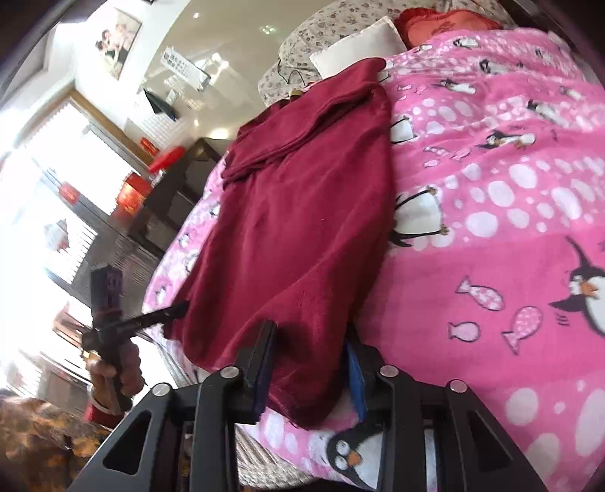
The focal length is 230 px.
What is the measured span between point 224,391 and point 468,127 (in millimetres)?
257

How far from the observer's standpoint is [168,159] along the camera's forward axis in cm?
173.3

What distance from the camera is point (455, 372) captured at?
7.5 cm

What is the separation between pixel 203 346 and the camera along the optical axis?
20.5cm

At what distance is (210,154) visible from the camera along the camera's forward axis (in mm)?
1818

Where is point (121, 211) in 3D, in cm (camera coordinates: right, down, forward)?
(-185.4, -58.3, 178.8)

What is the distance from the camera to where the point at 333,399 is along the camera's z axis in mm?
97

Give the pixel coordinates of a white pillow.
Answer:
[362, 45]

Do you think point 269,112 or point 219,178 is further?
point 219,178

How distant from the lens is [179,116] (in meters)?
1.52

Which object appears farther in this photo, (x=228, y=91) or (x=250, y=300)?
(x=228, y=91)

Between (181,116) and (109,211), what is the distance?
4.033 ft

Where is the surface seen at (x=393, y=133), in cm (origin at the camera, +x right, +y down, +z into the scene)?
(9.2, -14.0, 19.9)

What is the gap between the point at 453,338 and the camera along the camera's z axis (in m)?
0.08

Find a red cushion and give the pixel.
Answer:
[446,22]

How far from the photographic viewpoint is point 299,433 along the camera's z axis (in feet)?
0.32

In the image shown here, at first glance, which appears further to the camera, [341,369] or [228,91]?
[228,91]

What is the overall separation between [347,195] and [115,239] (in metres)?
2.58

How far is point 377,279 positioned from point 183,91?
208.7cm
